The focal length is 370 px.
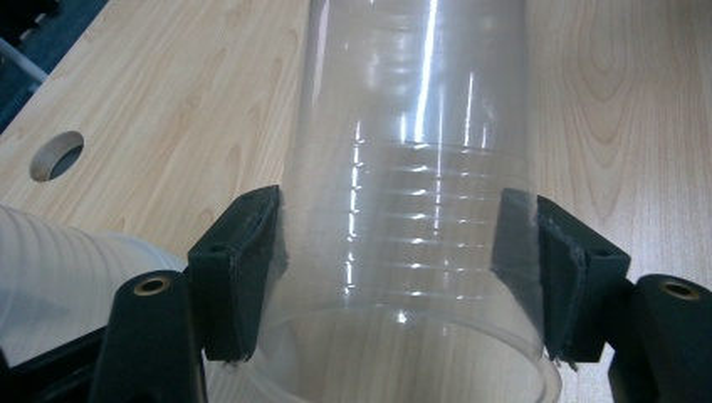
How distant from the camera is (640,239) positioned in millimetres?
169

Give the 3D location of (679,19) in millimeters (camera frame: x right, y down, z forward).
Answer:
(196, -111, 220)

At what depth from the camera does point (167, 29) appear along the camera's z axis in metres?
0.349

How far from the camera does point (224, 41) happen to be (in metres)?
0.317

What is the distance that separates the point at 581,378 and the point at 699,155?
12.9 centimetres

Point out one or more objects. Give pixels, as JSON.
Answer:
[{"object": "clear plastic cup", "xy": [418, 193]}]

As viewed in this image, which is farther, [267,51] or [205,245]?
[267,51]

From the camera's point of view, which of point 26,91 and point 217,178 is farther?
point 26,91

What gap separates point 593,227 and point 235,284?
0.568 ft

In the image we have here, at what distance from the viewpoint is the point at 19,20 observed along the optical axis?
1.665 m

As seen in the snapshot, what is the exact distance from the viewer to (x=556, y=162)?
19.6cm

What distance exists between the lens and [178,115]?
0.286 m

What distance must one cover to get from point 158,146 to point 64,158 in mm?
107

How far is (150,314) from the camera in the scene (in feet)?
0.209

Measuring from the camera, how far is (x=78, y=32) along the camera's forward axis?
5.296ft

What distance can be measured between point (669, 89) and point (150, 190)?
0.327 meters

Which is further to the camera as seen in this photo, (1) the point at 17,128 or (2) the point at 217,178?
(1) the point at 17,128

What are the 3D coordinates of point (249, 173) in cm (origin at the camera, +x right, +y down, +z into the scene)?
(-7.0, -1.9, 24.1)
